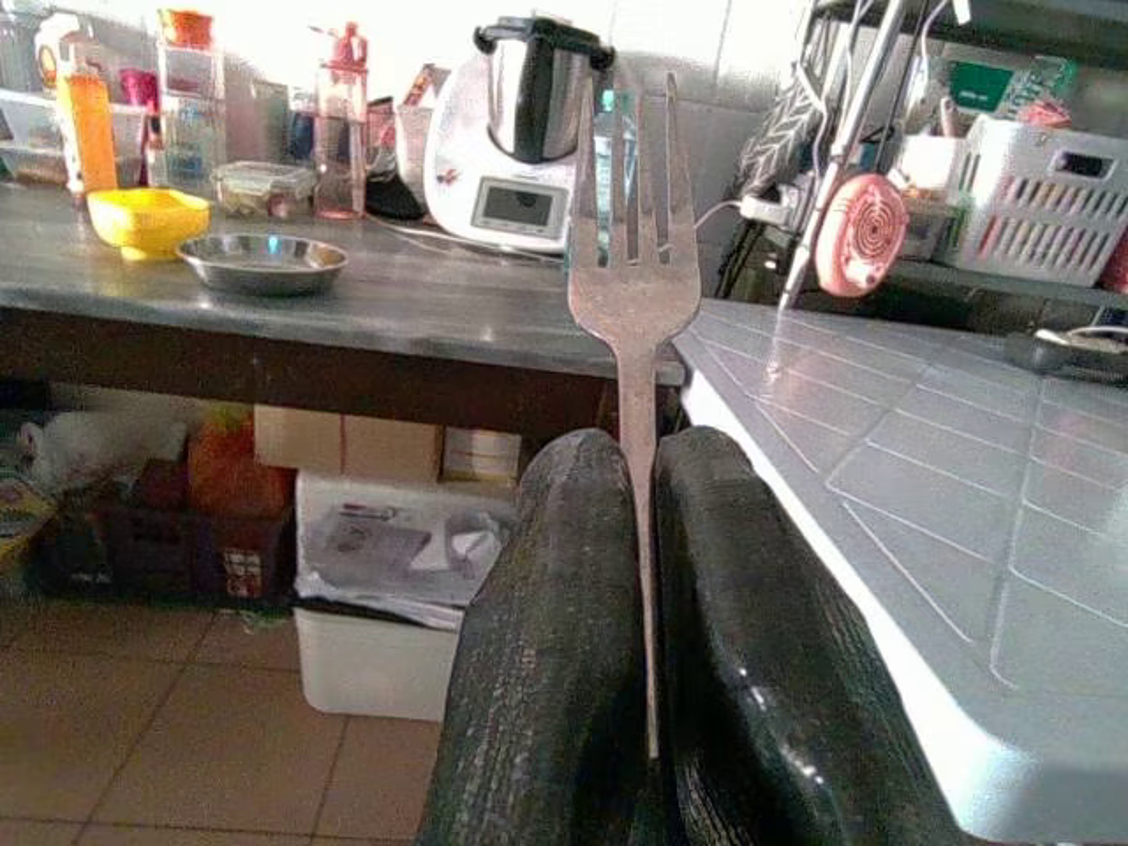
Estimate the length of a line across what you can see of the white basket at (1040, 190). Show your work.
Actual span ~ 18.8 cm
Edges: (1026, 277), (1050, 129)
Apparent span = sqrt((1050 - 1026)**2 + (277 - 129)**2) = 150 px
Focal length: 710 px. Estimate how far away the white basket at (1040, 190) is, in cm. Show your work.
Depth = focal length * actual span / apparent span = 710 * 18.8 / 150 = 89.0 cm
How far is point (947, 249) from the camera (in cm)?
97.0
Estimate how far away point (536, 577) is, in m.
0.07
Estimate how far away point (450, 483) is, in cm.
120.8
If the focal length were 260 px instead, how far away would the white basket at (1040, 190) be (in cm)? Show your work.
Depth = focal length * actual span / apparent span = 260 * 18.8 / 150 = 32.6 cm
